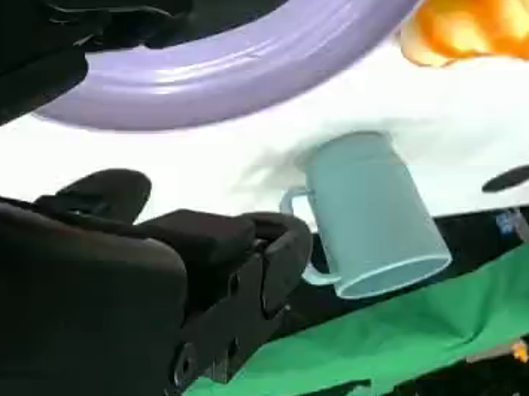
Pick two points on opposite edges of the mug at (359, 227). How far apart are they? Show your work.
Actual size ≈ 11.8 cm
Endpoints: (320, 144), (390, 292)
Size in pixels = √((390 − 320)² + (292 − 144)²) = 164 px
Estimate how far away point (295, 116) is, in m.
0.365
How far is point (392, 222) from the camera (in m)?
0.378
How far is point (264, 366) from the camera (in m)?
0.794
